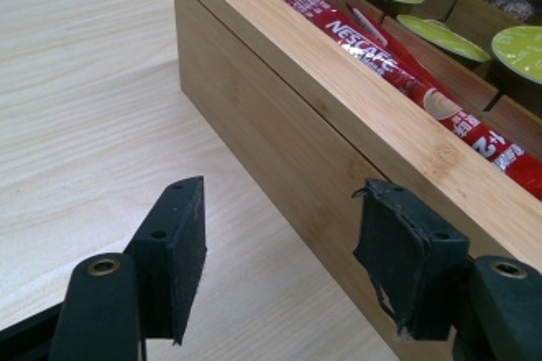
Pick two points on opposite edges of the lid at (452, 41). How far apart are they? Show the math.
Actual size: about 5.0 cm
Edge pixels: (400, 15), (488, 59)
Size in pixels = sqrt((488 - 400)^2 + (59 - 15)^2) = 98 px
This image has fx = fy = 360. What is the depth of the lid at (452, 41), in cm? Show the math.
Depth = focal length * actual size / size in pixels = 360 * 5.0 / 98 = 18.4 cm
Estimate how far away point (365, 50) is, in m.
0.152
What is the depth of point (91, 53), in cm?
26.1
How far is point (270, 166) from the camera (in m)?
0.184
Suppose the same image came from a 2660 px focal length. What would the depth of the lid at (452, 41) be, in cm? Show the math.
Depth = focal length * actual size / size in pixels = 2660 * 5.0 / 98 = 135.7 cm
